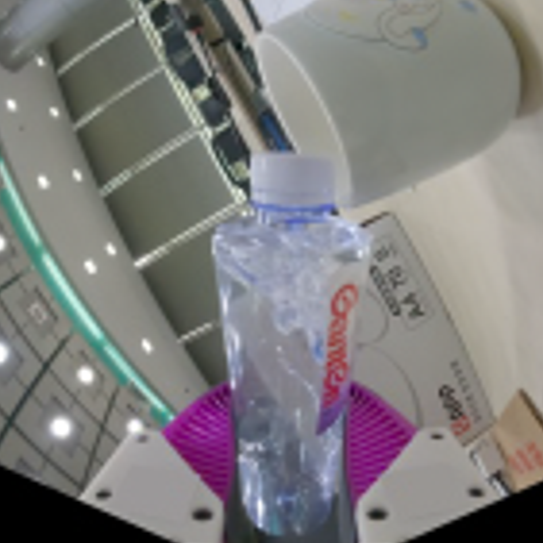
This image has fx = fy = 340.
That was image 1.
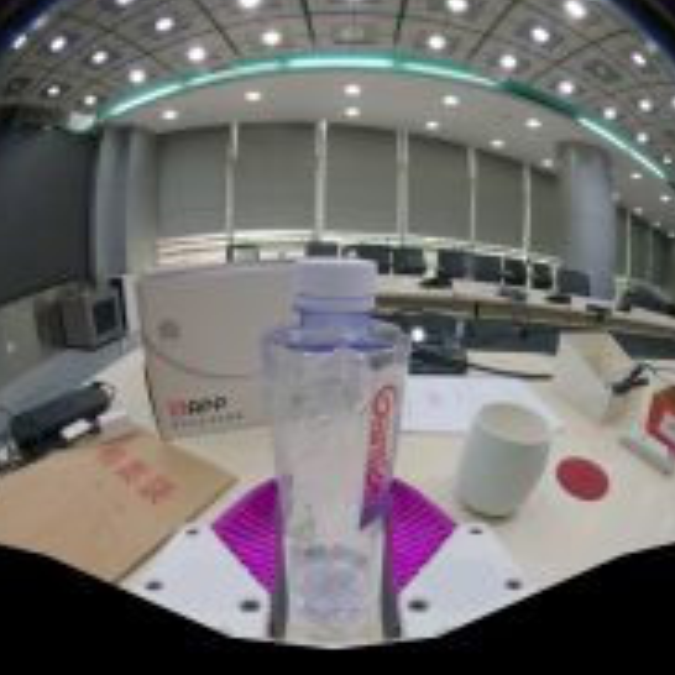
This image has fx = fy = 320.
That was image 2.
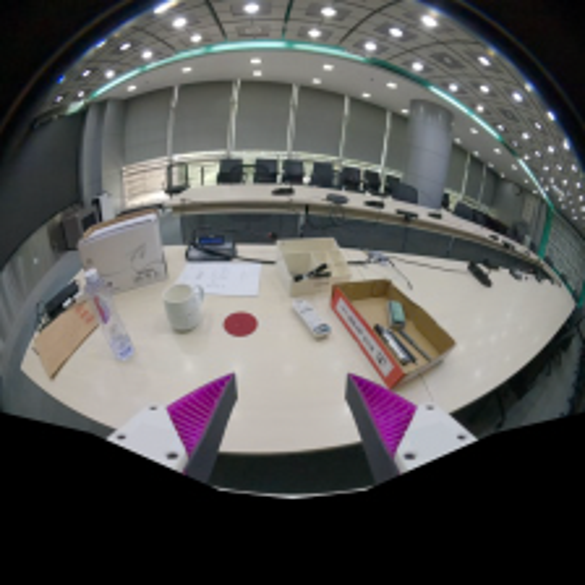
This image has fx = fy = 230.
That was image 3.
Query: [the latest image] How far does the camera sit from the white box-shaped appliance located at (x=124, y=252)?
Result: The white box-shaped appliance located at (x=124, y=252) has a depth from the camera of 57.4 cm.
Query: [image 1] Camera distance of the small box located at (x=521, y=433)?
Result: The small box located at (x=521, y=433) has a depth from the camera of 25.0 cm.
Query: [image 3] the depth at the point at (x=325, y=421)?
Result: Along the camera's viewing axis, the point at (x=325, y=421) is 38.7 cm out.
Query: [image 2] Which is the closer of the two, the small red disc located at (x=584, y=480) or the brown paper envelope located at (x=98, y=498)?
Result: When the small red disc located at (x=584, y=480) and the brown paper envelope located at (x=98, y=498) are compared by distance to the camera, the closer is the brown paper envelope.
